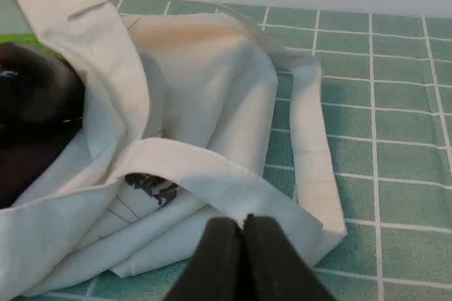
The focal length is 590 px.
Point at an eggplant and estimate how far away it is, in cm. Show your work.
Location: (24, 84)
Opposite edges: (25, 43), (25, 126)
Size in pixels = 126 - 43 = 83 px
Actual size ≈ 4.1 cm
Depth = focal length * actual size / size in pixels = 590 * 4.1 / 83 = 29.1 cm
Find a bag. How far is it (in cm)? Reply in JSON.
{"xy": [155, 171], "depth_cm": 27.1}
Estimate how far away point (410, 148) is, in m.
0.380
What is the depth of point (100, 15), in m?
0.344
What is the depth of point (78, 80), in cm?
32.5
